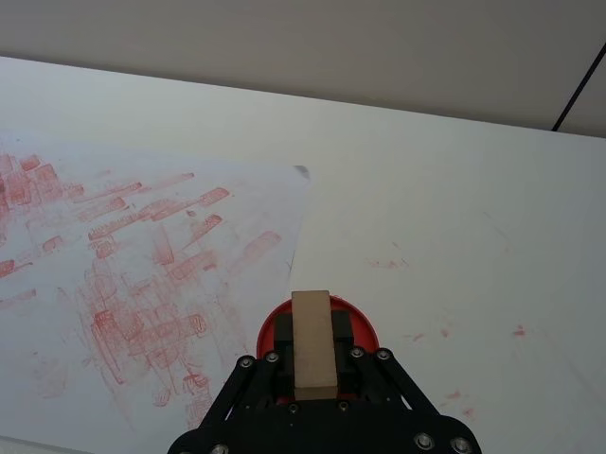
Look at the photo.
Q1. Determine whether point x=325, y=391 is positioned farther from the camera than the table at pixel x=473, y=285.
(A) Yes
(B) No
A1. (B)

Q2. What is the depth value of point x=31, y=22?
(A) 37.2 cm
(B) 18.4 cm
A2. (A)

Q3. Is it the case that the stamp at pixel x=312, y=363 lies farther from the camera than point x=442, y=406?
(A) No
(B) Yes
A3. (A)

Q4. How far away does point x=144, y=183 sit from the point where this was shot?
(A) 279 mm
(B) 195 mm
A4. (A)

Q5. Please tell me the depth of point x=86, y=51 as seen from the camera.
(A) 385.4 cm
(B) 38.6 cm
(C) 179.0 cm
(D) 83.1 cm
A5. (B)

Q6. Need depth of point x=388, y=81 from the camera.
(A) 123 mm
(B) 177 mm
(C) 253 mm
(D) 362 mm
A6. (D)

